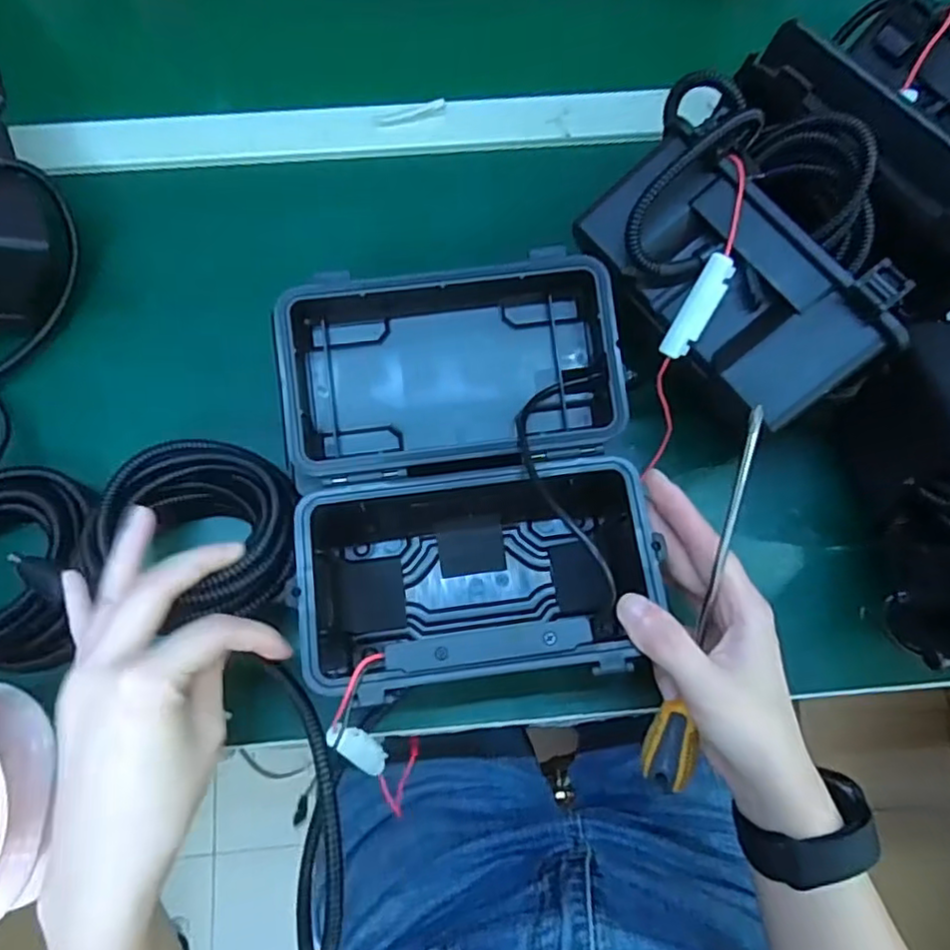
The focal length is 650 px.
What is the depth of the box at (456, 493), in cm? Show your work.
Edges: (436, 273), (483, 678)
Real span ≈ 22.7 cm
Span in pixels = sqrt((483 - 436)^2 + (678 - 273)^2) = 408 px
Depth = focal length * real span / span in pixels = 650 * 22.7 / 408 = 36.2 cm
